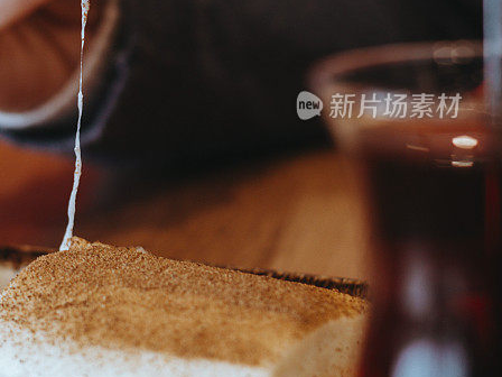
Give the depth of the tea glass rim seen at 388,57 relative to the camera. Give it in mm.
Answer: approximately 383mm
